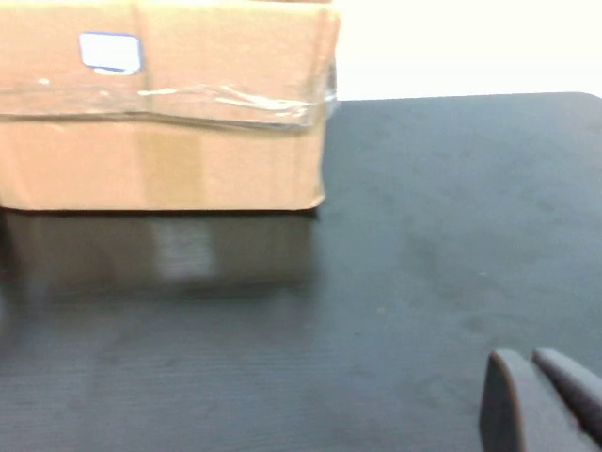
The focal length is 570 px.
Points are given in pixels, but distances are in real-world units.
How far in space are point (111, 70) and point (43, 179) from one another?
0.430 feet

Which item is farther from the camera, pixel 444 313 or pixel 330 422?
pixel 444 313

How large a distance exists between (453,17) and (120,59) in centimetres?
46.5

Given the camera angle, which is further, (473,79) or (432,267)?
(473,79)

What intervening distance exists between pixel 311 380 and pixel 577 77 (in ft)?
1.92

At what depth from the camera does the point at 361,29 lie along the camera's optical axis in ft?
2.27

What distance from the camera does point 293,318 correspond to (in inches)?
16.73

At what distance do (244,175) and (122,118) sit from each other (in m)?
0.10

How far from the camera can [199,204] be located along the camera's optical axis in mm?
497

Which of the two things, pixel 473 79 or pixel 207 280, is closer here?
pixel 207 280

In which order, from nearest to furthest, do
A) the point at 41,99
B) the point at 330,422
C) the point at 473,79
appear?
the point at 330,422 < the point at 41,99 < the point at 473,79

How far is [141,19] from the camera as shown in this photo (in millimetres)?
373

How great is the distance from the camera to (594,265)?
48.1 cm

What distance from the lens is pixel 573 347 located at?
1.365 ft

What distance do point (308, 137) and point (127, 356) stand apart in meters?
0.21

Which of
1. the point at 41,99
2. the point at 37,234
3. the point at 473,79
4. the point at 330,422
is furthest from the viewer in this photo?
the point at 473,79

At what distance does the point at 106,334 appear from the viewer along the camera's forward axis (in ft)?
1.34

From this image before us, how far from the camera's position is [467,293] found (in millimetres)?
450

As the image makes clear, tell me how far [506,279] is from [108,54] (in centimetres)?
34.4

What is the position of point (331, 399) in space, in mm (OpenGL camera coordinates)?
(21, -106, -376)

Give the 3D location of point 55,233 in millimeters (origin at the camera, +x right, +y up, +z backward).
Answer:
(-204, 4, -480)

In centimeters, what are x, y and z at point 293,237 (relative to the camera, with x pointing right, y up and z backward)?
(-0.4, 0.1, -48.8)

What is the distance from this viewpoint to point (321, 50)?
38.3 centimetres
